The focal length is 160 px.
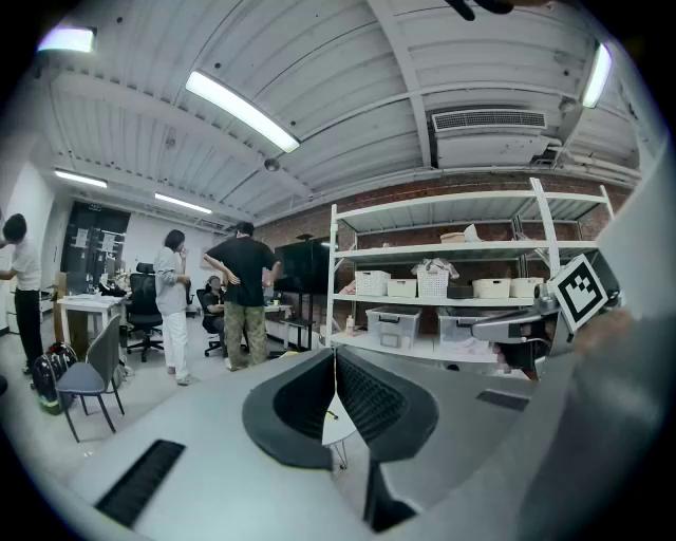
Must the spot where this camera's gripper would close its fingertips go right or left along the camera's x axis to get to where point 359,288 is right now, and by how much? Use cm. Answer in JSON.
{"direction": "right", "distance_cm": 20.0}

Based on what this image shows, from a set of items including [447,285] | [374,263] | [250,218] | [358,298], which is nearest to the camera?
[447,285]

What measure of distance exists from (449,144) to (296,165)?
203.2 centimetres

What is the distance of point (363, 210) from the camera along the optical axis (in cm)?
147.8

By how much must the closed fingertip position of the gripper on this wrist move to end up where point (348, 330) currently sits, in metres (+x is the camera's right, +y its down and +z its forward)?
(0.110, 0.496, 1.393)

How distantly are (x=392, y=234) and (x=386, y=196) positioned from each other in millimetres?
582

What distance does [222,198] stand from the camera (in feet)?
9.156

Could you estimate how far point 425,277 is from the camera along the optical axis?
45.03 inches

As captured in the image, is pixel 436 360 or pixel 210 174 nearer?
pixel 436 360

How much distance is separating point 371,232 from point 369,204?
1.535 feet

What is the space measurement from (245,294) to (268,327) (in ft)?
5.920

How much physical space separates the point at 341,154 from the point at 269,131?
3.568 feet

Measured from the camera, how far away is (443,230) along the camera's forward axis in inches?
62.86

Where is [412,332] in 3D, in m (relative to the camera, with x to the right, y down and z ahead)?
(0.585, 0.447, 1.112)

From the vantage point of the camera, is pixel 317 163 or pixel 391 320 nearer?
pixel 391 320

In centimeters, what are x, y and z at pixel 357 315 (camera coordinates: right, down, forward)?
(28.4, 54.8, 205.1)

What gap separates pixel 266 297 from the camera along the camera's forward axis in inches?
99.58

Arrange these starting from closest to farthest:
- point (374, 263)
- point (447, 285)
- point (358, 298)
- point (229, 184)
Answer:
point (447, 285) → point (358, 298) → point (374, 263) → point (229, 184)

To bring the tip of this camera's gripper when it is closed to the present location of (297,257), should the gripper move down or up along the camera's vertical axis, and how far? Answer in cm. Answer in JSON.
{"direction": "up", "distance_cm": 28.0}

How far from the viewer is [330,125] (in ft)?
4.626

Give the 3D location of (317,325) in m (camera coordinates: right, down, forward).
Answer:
(-0.291, 0.816, 2.419)

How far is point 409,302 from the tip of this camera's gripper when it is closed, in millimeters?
1223

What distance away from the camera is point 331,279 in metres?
1.590

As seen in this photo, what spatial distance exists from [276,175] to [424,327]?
2818mm

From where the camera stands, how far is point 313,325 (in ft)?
8.077

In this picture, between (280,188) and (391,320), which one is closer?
(391,320)

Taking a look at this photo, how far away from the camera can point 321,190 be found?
2740 mm
